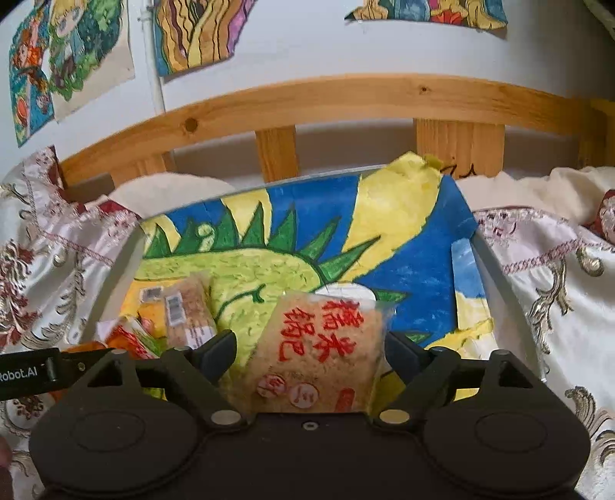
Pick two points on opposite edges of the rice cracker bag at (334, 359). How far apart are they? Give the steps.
True size ≈ 7.4 cm
Edges: (255, 348), (380, 366)
Size in pixels = √((380 - 255)² + (366 - 348)²) = 126 px
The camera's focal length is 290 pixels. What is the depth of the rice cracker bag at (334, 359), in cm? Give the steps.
Depth = focal length × true size / size in pixels = 290 × 7.4 / 126 = 17.0 cm
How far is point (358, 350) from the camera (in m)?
0.159
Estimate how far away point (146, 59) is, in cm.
31.1
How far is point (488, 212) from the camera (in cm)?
22.1
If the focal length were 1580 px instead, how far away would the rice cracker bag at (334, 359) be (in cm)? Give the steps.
Depth = focal length × true size / size in pixels = 1580 × 7.4 / 126 = 92.8 cm
